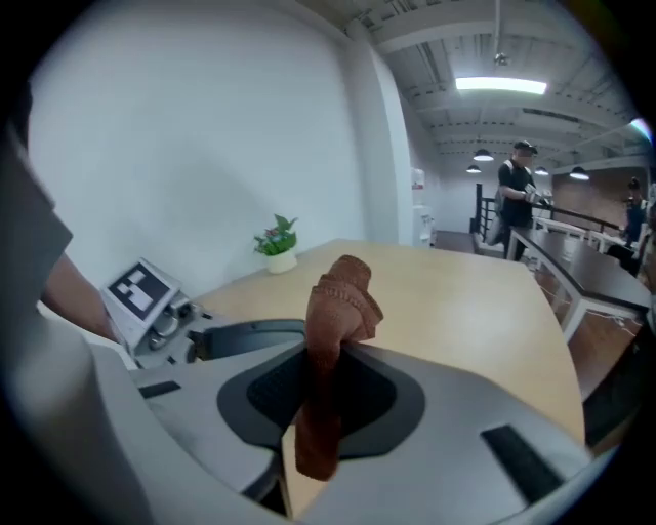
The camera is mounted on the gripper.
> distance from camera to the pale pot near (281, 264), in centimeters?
59.6 cm
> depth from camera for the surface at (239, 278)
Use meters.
0.614 m
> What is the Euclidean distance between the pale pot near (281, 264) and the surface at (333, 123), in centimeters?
102.8 cm
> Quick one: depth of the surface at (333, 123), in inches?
33.8 in
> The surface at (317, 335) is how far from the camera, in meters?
0.093 m
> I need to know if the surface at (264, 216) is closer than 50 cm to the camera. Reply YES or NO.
NO
